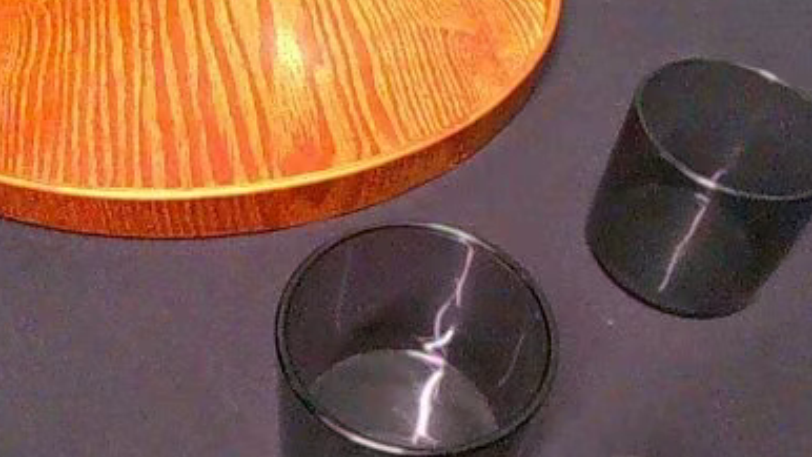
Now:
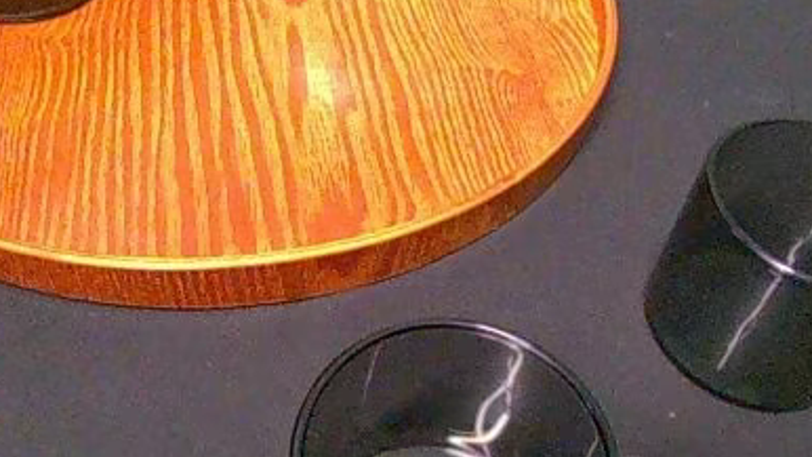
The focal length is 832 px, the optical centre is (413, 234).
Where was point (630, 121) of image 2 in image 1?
[574, 75]
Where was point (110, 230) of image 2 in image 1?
[99, 167]
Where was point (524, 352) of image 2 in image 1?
[473, 246]
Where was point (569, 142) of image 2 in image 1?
[517, 90]
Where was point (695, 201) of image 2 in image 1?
[627, 133]
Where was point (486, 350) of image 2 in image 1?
[440, 251]
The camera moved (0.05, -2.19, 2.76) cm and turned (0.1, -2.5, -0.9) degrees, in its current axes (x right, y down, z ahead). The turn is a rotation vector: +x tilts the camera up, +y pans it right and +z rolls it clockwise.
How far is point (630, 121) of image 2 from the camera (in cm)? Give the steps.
Same point in image 1: (574, 75)
Lens distortion: small
With the camera's turn undone = (574, 75) rotated by (-0.1, 2.5, 0.9) degrees = (614, 78)
Disparity in y = 78 - 121 = -43 px
Pixels from centre = 78 - 234 = -156 px
Depth = (focal length × move down - pixels from centre × move ahead) / disparity = (832 × (-2.19) - (-156) × 2.76) / (-43) = (-1822.08 - (-430.56)) / (-43) = -1391.52 / (-43) = 32.4 cm
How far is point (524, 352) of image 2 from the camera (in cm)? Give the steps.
Same point in image 1: (473, 246)
Lens distortion: small
With the camera's turn undone = (473, 246) rotated by (-0.1, 2.5, 0.9) degrees = (509, 249)
Disparity in y = 249 - 352 = -103 px
Pixels from centre = 249 - 234 = 15 px
Depth = (focal length × move down - pixels from centre × move ahead) / disparity = (832 × (-2.19) - 15 × 2.76) / (-103) = (-1822.08 - 41.4) / (-103) = -1863.48 / (-103) = 18.1 cm
